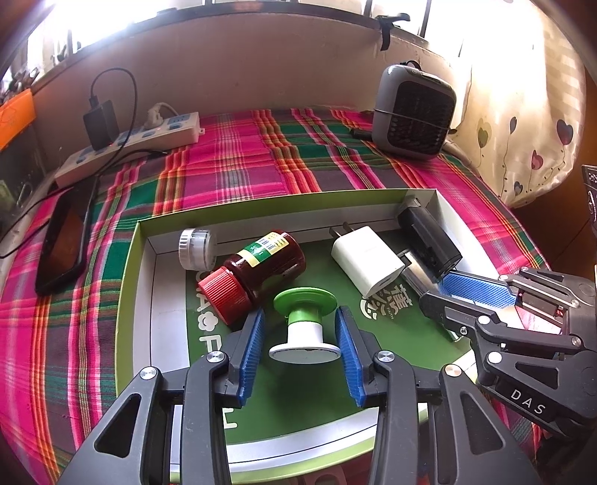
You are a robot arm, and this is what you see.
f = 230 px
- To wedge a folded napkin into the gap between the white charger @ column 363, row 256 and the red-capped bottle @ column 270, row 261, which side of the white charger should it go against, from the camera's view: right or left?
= left
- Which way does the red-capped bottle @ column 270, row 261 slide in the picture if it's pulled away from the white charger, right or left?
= left
